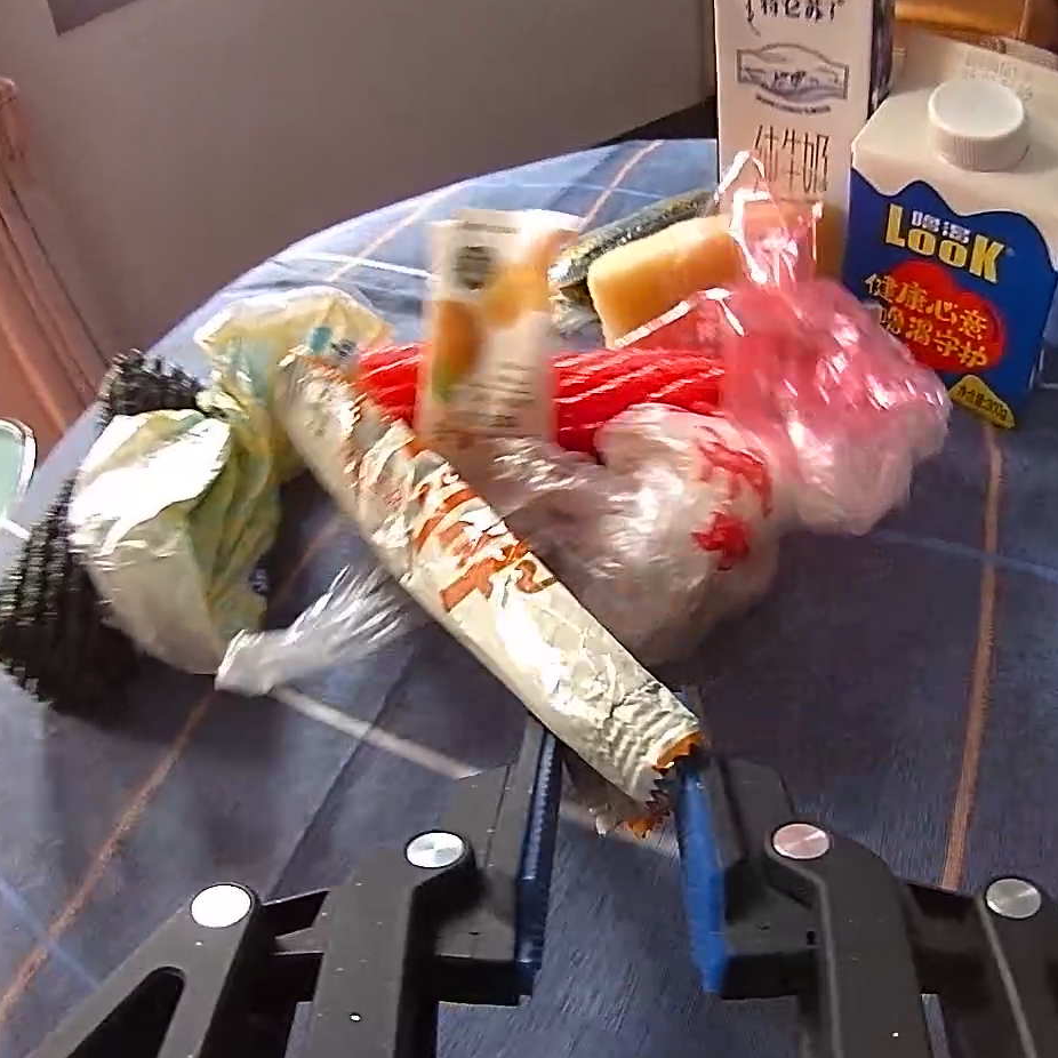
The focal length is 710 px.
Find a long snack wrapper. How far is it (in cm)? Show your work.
Pixel: (440, 538)
Edges: (434, 617), (516, 537)
Size in the image = √((516 - 434)² + (617 - 537)²) = 115 px
True size ≈ 2.1 cm
Depth = focal length × true size / size in the image = 710 × 2.1 / 115 = 13.0 cm
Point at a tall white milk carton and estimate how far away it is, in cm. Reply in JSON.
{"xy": [801, 27], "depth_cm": 17.2}
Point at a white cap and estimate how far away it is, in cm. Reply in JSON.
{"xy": [979, 121], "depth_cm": 14.9}
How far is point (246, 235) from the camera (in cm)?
114.8
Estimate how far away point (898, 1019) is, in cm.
5.0
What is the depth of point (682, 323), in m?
0.18
